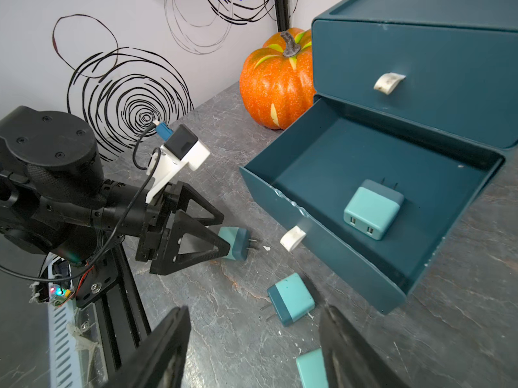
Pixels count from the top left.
- How far is it from the fingertips to the pulled-out drawer @ (319, 160) in cm? Round it. Digits only.
= 24
